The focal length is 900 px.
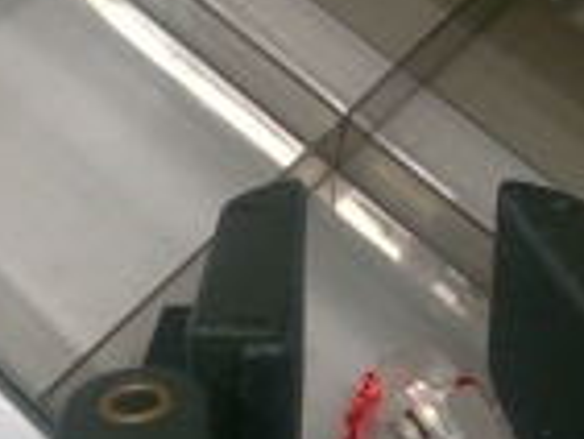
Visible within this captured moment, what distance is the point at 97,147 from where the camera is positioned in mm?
163

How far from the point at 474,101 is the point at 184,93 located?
0.178ft

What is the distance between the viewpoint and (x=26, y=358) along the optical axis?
0.146 m

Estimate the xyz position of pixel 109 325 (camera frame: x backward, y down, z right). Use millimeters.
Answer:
(-149, 17, -30)

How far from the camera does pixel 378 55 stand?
0.174 m

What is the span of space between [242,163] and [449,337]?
4.8 centimetres

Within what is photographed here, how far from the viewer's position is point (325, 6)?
0.581 feet

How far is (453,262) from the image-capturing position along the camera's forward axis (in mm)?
157

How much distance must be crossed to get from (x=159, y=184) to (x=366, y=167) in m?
0.037

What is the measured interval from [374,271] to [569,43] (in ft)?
0.201

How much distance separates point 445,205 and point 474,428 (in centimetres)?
3.9

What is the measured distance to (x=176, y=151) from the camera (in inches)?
6.44

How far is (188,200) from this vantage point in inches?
6.28

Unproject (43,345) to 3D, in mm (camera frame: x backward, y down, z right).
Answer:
(-147, 20, -40)

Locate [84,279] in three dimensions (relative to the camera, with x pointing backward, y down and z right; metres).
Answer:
(-0.152, 0.010, -0.035)

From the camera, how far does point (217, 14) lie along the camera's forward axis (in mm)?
173

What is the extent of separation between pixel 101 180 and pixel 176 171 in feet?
0.043

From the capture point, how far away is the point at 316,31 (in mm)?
176

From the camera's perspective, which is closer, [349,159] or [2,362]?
[2,362]
